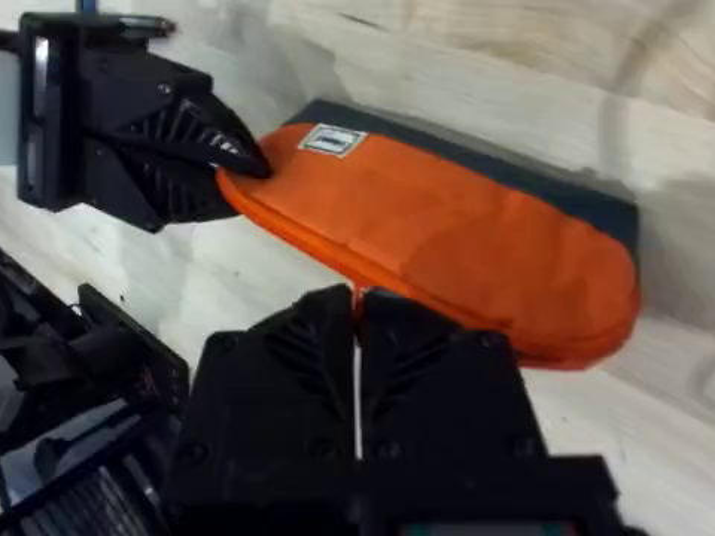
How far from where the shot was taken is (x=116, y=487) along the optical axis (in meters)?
1.607

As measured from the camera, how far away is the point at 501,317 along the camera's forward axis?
218 mm

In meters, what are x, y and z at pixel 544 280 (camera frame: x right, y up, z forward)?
(0.075, -0.005, 0.218)

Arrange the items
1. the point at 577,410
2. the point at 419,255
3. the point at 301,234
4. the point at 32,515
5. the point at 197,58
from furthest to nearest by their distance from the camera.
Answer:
1. the point at 32,515
2. the point at 197,58
3. the point at 577,410
4. the point at 301,234
5. the point at 419,255

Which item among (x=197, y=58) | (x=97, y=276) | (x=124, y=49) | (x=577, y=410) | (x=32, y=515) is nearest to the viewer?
(x=124, y=49)

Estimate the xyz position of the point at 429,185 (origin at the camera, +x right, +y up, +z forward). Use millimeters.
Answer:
(34, 39, 256)

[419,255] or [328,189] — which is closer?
[419,255]

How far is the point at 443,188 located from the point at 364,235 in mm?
46

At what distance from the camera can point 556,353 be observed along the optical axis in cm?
21.0

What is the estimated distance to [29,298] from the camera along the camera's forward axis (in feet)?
9.185

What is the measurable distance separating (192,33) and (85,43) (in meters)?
0.145

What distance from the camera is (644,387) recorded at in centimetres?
28.6

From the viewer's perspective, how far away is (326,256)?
0.789 feet

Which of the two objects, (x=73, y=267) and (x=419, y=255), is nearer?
(x=419, y=255)

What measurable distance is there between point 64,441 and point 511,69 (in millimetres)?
1942

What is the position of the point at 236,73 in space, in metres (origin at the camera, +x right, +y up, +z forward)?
(-0.087, 0.139, 0.385)

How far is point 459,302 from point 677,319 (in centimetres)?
12.1

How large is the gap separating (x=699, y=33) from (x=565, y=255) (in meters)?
0.103

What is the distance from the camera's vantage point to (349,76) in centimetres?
32.8

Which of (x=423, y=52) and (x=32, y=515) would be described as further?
(x=32, y=515)

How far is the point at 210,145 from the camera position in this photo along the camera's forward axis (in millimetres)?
282

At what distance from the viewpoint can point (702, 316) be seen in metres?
0.256

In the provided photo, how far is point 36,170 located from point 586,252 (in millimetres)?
274
